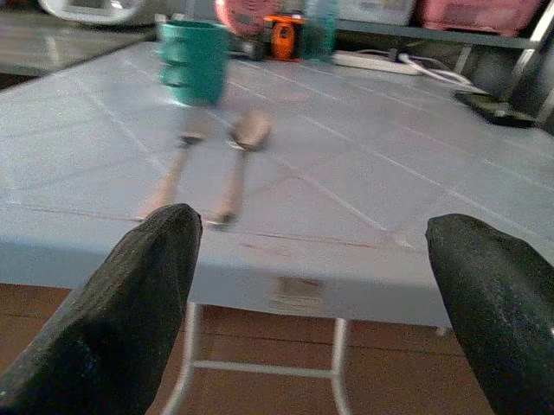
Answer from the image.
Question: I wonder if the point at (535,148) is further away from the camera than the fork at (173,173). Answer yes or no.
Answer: yes

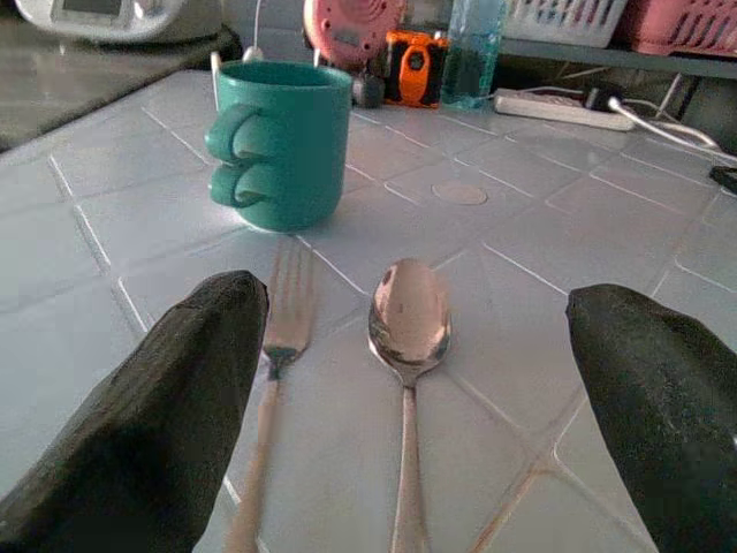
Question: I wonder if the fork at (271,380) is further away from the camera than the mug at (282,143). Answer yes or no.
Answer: no

